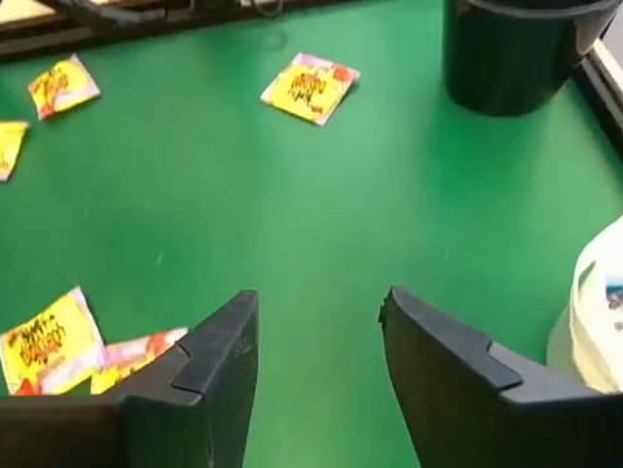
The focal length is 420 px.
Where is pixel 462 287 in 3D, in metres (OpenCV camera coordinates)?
(0.117, 0.042, 0.336)

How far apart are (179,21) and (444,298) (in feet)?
1.544

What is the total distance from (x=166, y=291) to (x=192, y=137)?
0.177 m

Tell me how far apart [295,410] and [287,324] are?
0.209 ft

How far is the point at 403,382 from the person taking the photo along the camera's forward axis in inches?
3.60

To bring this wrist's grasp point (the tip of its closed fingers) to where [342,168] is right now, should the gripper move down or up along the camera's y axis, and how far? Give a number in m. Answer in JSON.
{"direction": "up", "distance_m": 0.081}

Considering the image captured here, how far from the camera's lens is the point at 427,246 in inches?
14.03

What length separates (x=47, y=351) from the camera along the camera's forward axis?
331 millimetres

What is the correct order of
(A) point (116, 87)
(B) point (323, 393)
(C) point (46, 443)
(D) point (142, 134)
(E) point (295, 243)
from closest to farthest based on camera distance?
(C) point (46, 443) → (B) point (323, 393) → (E) point (295, 243) → (D) point (142, 134) → (A) point (116, 87)

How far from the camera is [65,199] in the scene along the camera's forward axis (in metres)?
0.418

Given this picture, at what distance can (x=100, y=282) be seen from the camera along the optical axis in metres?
0.367

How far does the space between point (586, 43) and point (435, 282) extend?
0.716 ft

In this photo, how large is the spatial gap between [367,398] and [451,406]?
246mm

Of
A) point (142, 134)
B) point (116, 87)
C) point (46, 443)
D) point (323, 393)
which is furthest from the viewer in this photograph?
point (116, 87)

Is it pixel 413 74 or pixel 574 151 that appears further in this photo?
pixel 413 74

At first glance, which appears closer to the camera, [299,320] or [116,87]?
[299,320]

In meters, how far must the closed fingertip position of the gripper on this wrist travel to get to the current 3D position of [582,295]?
0.175

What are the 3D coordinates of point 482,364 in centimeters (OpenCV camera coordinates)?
(2.7, 2.1, 6.8)

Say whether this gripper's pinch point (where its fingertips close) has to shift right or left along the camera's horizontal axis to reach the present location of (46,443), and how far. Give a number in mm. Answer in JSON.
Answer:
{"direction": "left", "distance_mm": 26}

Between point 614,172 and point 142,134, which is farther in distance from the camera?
point 142,134

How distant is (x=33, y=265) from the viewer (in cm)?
38.2

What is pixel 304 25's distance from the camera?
52.3 centimetres

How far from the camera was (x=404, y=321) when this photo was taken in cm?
8.9

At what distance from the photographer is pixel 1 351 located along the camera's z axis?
0.339m

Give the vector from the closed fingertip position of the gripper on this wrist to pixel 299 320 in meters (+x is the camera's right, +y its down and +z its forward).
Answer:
(-0.014, 0.049, 0.225)

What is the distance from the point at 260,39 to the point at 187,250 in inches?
11.63

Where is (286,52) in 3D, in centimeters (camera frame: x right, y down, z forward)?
(-3.1, -21.5, 49.9)
